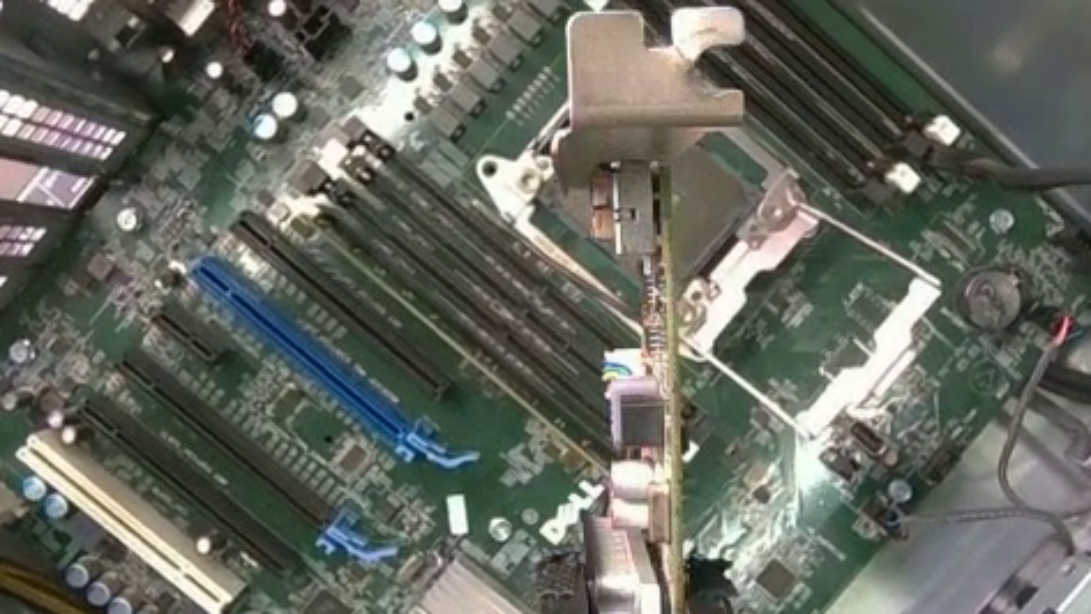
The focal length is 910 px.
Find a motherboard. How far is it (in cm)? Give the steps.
Location: (289, 409)
Opposite edges: (166, 62), (841, 588)
Span in pixels = √((841 − 166)² + (588 − 62)²) = 856 px
Physical span ≈ 29.5 cm
Distance from the camera = focal length × physical span / span in pixels = 910 × 29.5 / 856 = 31.4 cm
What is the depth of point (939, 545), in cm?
33.5
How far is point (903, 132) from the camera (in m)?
0.307
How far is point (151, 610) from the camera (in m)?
0.310
